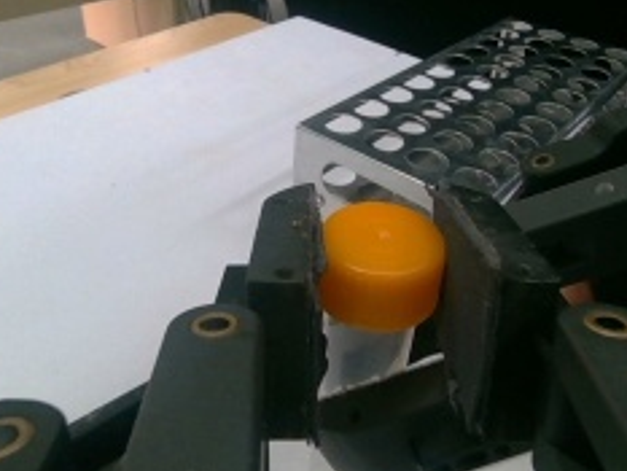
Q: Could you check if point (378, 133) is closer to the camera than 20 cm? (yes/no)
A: No.
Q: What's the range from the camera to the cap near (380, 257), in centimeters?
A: 10.3
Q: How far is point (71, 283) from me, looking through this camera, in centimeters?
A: 29.1
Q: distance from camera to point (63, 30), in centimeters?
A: 225.5
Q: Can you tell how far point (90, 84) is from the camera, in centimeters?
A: 49.9
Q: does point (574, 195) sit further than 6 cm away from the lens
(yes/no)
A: Yes.
